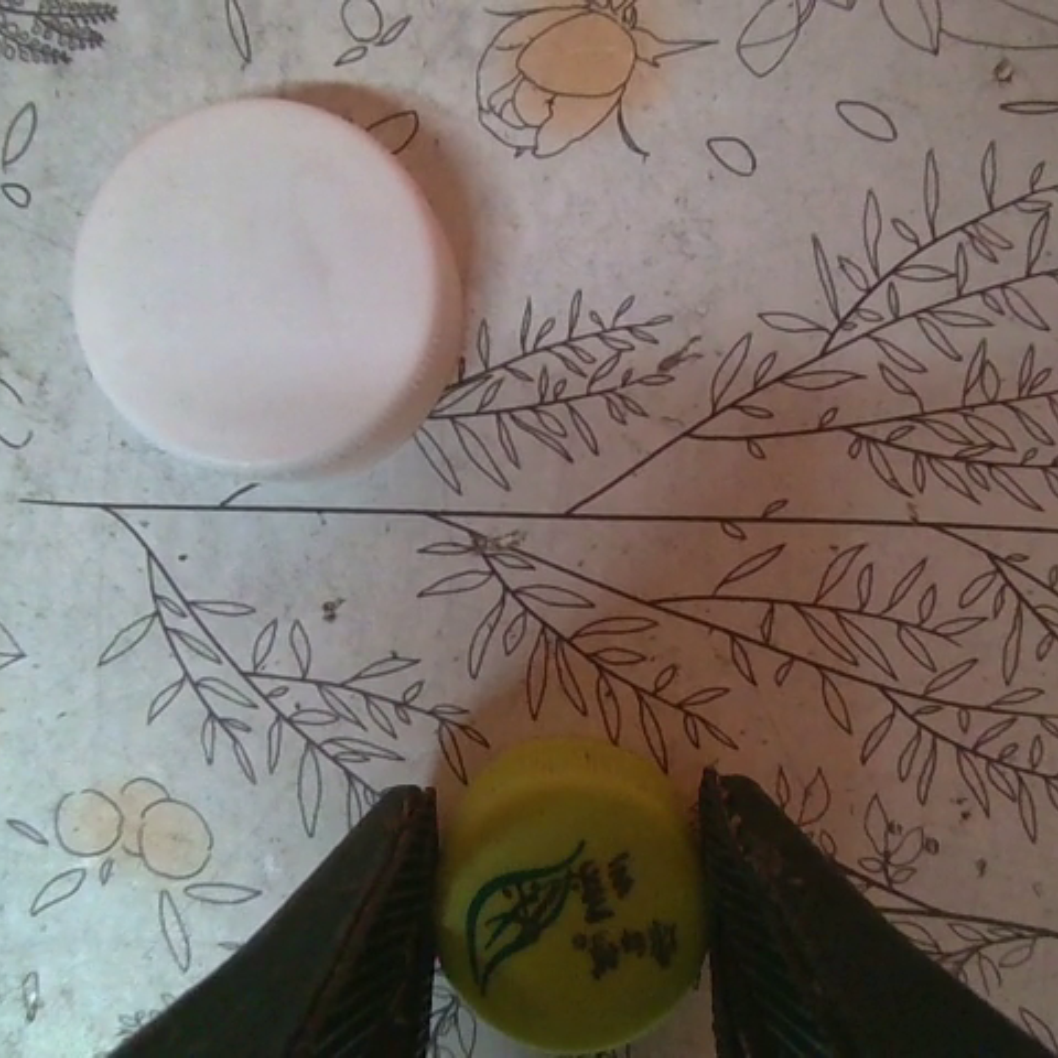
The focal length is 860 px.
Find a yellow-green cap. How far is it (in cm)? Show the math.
Location: (567, 924)
Opposite edges: (441, 895), (702, 895)
Size in pixels = 702 − 441 = 261 px
Real size ≈ 2.7 cm
Depth = focal length × real size ÷ size in pixels = 860 × 2.7 ÷ 261 = 8.9 cm
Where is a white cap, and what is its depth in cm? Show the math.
Location: (265, 281)
Opposite edges: (71, 285), (461, 285)
Size in pixels = 461 − 71 = 390 px
Real size ≈ 4.0 cm
Depth = focal length × real size ÷ size in pixels = 860 × 4.0 ÷ 390 = 8.8 cm
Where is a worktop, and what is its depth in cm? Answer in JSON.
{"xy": [898, 263], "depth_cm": 9.6}
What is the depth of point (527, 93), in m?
0.097
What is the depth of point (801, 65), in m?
0.096
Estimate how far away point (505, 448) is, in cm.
9.8
